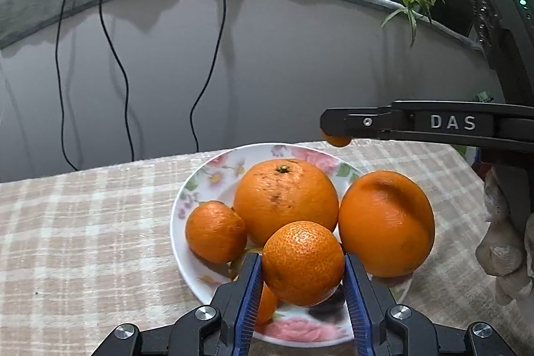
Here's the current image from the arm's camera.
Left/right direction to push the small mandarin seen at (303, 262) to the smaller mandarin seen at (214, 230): left.
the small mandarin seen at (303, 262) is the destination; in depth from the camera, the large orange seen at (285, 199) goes closer
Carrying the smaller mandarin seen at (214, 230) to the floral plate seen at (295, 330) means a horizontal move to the right in the frame.
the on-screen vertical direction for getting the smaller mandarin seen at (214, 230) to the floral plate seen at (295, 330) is down
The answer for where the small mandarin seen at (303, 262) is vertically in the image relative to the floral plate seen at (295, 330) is up.
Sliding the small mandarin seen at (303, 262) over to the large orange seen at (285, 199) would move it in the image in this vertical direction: up.
